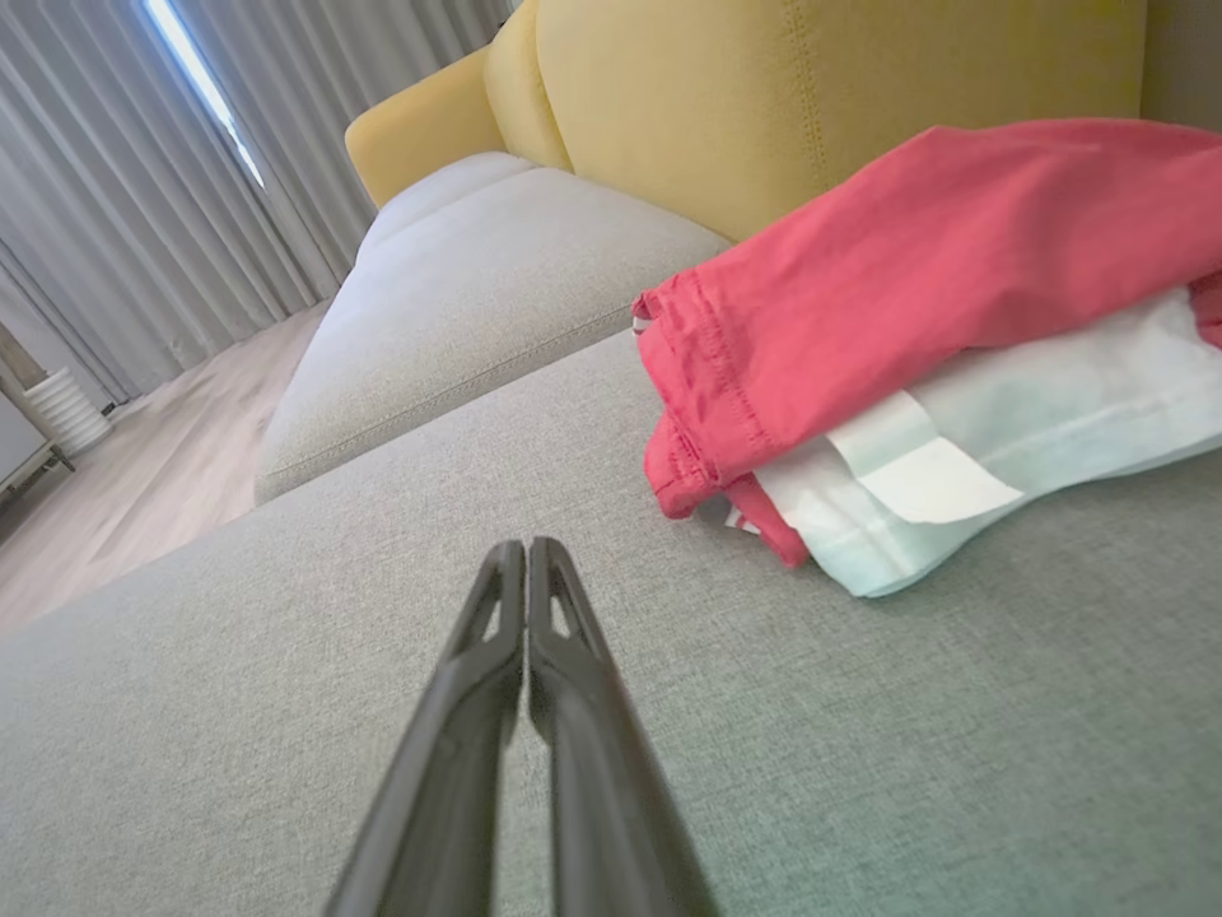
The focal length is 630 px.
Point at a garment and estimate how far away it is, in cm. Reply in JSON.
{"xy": [1071, 409], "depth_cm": 16.9}
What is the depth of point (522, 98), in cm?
159.7
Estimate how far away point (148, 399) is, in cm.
343.4
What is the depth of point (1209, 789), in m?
0.12
